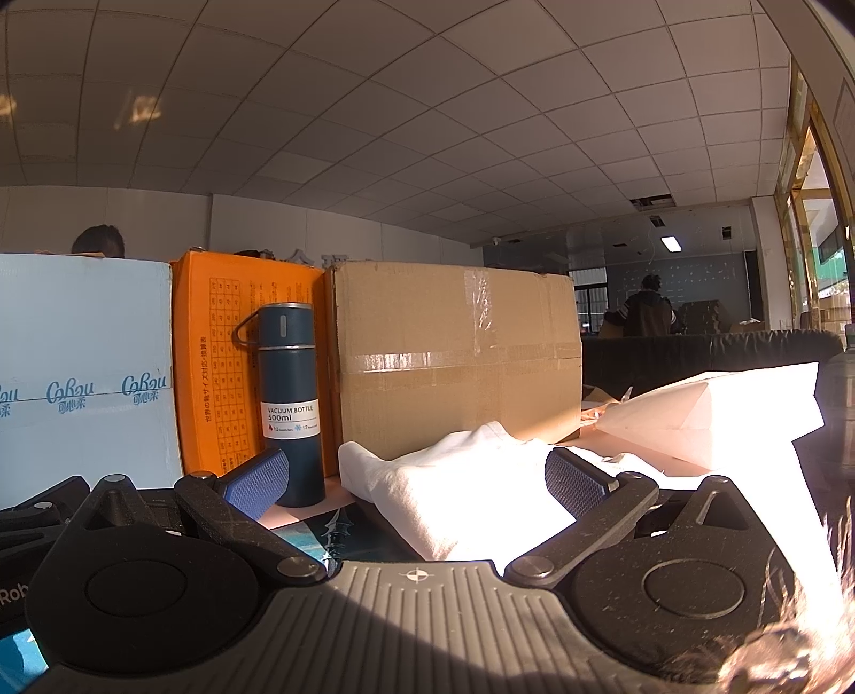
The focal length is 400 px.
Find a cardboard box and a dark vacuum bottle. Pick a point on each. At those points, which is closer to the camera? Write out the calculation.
Cardboard box: at (441, 350), depth ≈ 52.0 cm
Dark vacuum bottle: at (286, 326), depth ≈ 39.2 cm
Comparison: 39.2 < 52.0
Answer: dark vacuum bottle
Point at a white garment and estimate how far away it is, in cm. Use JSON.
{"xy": [473, 495], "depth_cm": 25.7}
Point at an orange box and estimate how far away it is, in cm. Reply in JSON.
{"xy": [218, 290], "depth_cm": 39.8}
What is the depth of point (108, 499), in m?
0.071
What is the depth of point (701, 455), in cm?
37.0
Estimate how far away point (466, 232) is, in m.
5.597
